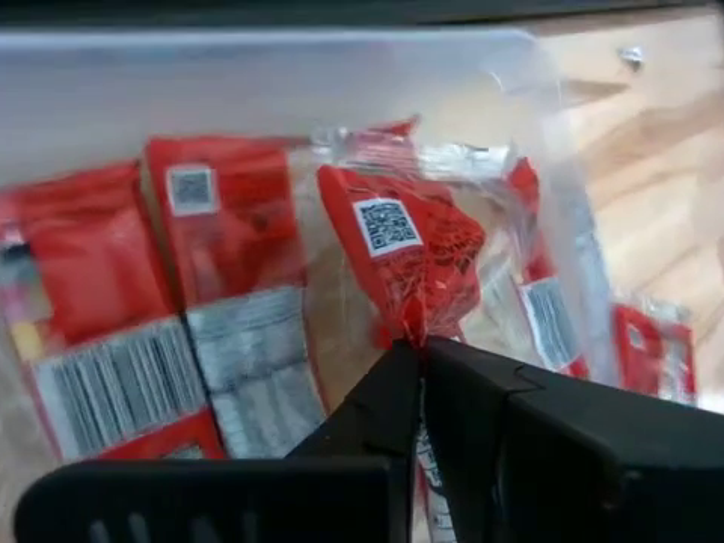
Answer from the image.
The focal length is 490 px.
Out of the surface at column 319, row 103 and the surface at column 267, row 187, closest to the camera is the surface at column 267, row 187.
In the depth comparison of the surface at column 220, row 76 and the surface at column 15, row 80, the closer one is the surface at column 15, row 80.
In camera coordinates, the surface at column 141, row 211 has a depth of 14.0 centimeters.
Seen from the camera, of the surface at column 305, row 59 and the surface at column 257, row 395 the further one is the surface at column 305, row 59.
Going straight from the surface at column 15, row 80 to the surface at column 141, row 211 covers 5.1 centimeters.
